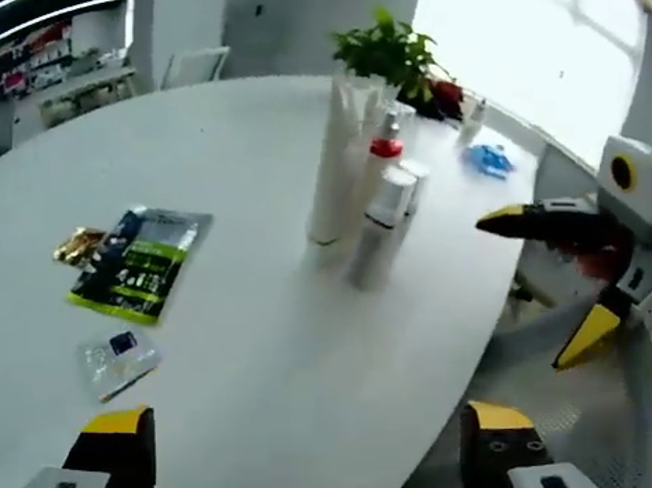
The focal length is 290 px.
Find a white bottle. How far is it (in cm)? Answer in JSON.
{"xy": [377, 246], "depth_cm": 24.2}
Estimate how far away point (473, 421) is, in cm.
8.1
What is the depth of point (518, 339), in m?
0.238
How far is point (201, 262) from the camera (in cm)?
28.5
